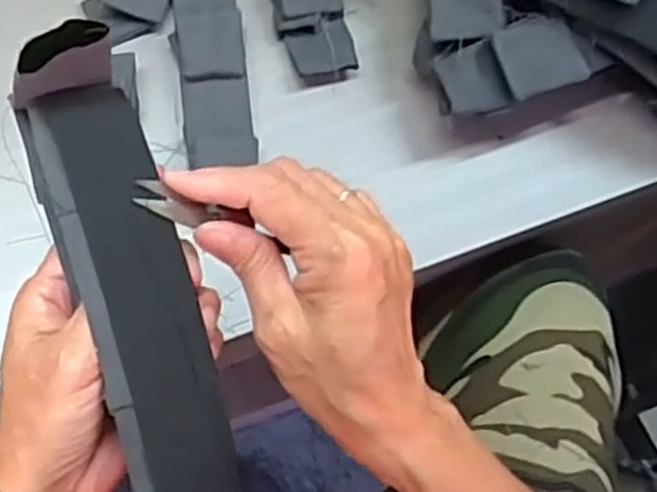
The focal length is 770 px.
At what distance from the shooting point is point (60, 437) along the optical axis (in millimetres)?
280

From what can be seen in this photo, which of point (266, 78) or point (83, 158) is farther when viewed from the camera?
point (266, 78)

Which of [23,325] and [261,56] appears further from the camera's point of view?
[261,56]

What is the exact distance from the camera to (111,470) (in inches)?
12.07

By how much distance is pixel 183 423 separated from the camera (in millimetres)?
298

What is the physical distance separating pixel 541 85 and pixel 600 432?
0.728 feet

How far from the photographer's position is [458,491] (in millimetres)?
319

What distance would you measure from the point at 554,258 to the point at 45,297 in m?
0.40

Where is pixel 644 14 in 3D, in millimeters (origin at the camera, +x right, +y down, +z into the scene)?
(179, -138, 523)

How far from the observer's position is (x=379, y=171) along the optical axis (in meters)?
0.55

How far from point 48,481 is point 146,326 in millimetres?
72

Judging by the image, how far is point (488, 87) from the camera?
1.727 feet

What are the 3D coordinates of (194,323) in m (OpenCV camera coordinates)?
(-0.055, 0.032, 0.308)

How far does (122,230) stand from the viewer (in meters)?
0.30

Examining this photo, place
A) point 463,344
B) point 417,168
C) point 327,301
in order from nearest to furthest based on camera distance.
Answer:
point 327,301 → point 417,168 → point 463,344

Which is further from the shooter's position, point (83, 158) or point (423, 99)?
point (423, 99)

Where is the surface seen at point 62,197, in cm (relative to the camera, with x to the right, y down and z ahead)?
(-10.7, -2.0, 29.4)

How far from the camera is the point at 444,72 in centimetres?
53.2

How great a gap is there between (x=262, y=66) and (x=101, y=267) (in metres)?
0.30

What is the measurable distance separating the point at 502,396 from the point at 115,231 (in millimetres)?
331

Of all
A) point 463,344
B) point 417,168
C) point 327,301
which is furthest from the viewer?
point 463,344

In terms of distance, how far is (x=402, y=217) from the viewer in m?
0.55

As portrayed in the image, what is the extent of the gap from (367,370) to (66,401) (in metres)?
0.12
